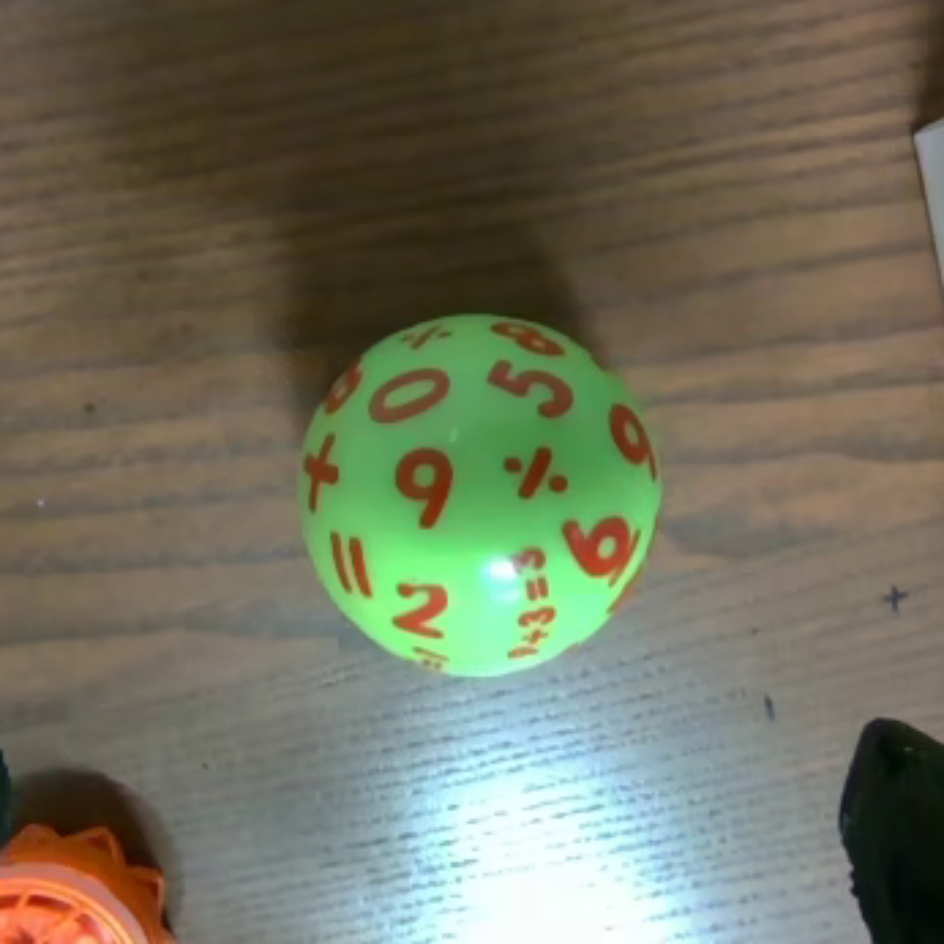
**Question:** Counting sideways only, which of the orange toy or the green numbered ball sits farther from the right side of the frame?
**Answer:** the orange toy

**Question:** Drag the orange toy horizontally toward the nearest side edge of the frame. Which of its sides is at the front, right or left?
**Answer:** left

